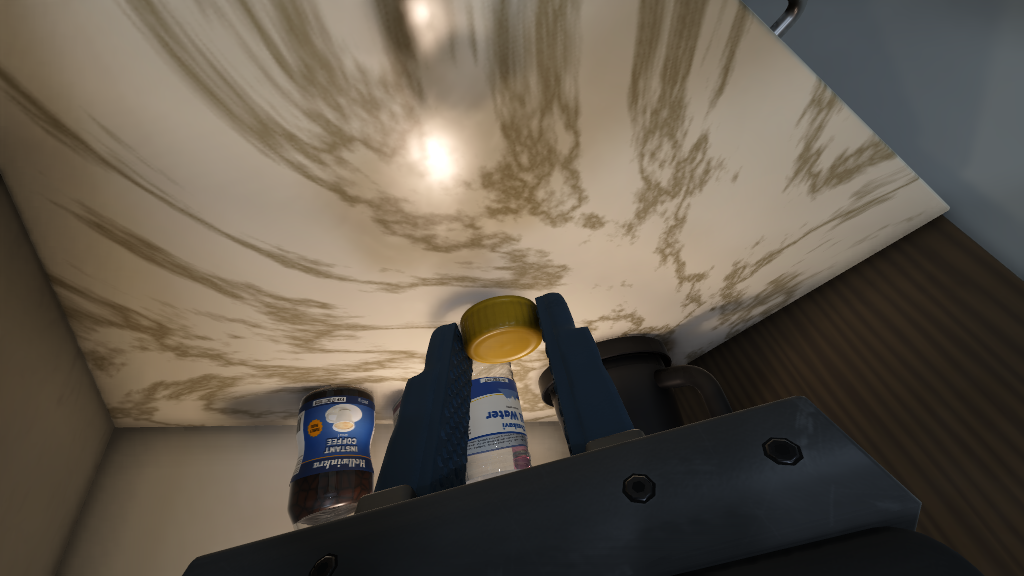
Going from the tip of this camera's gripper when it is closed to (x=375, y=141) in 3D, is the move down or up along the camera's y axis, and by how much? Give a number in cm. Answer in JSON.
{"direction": "up", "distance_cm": 9.7}

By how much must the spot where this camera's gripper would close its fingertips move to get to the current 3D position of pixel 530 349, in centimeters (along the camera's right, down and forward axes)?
(1.1, 0.8, -0.1)

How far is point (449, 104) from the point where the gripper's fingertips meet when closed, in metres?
0.13

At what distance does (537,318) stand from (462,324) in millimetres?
29

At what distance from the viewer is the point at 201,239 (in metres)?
0.24

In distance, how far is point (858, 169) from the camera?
1.010 feet

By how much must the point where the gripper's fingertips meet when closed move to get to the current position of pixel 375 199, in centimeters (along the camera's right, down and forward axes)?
(-8.2, -7.2, 8.8)

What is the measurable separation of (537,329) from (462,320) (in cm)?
2.9

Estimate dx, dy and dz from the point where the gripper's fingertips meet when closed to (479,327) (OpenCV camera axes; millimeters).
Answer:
(-8, -3, -16)

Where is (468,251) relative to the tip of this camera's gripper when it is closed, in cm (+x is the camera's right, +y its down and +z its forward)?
(-3.0, -4.5, 14.2)

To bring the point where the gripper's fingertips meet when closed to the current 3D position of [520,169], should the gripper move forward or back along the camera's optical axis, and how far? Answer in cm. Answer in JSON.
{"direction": "forward", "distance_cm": 9.1}

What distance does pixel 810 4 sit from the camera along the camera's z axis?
55.7 centimetres

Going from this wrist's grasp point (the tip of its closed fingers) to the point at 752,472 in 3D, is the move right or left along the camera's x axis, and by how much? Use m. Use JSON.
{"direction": "right", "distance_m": 0.037}

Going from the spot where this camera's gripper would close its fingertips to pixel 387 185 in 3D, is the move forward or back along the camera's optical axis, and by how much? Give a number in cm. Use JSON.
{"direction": "forward", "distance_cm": 8.1}

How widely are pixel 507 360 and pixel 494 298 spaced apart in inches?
1.19

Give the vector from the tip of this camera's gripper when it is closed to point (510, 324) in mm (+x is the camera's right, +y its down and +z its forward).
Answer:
(3, -4, -18)

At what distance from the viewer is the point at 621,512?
0.178 feet

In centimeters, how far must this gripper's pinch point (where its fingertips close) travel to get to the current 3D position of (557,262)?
18.4

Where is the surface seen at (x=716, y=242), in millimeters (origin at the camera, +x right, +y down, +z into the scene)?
(186, -41, 351)

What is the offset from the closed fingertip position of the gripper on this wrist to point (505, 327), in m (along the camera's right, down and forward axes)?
(0.001, -0.003, -0.018)
